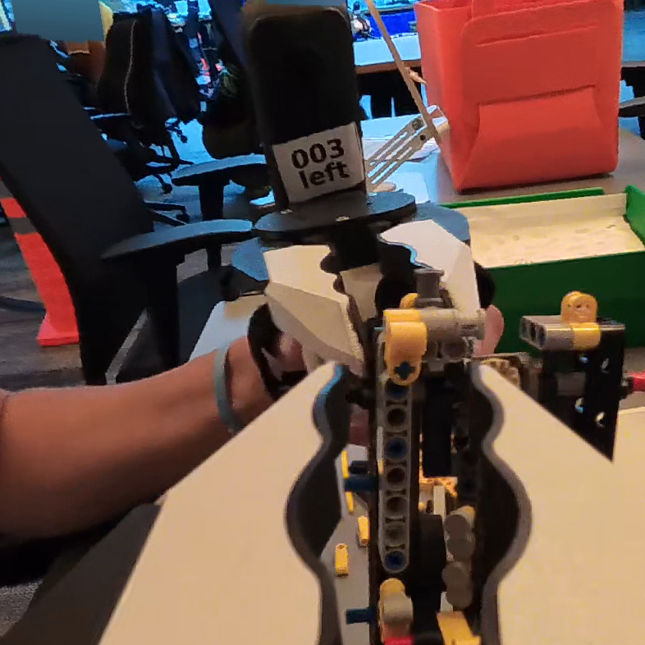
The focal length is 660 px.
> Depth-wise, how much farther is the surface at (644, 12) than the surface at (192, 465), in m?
~4.647 meters.
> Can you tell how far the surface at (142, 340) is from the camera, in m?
~1.411 meters.
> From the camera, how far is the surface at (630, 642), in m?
~0.064 meters.
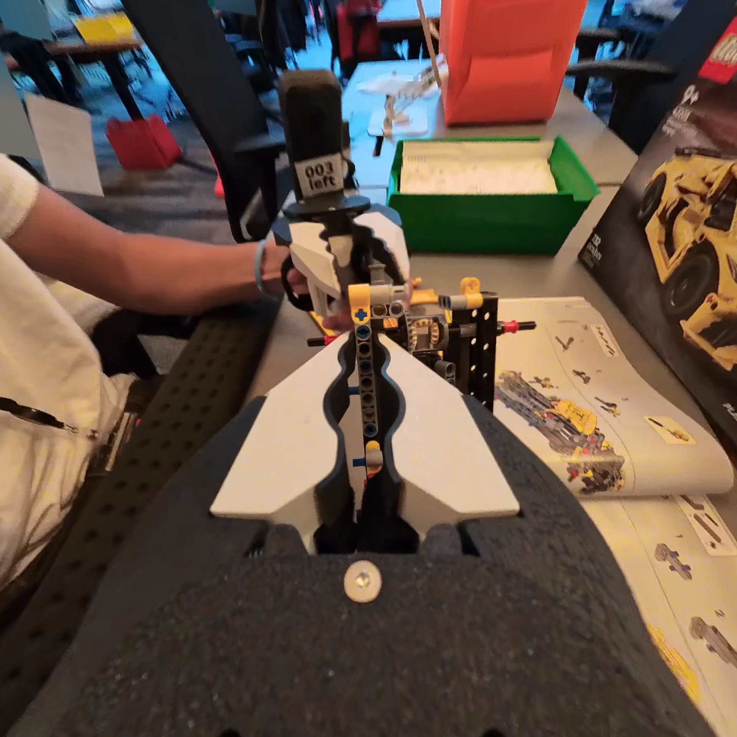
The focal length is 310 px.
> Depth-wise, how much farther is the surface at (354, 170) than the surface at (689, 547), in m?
~0.443 meters.
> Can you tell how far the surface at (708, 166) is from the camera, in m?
~0.306 meters.
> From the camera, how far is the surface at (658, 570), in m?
~0.244 meters.
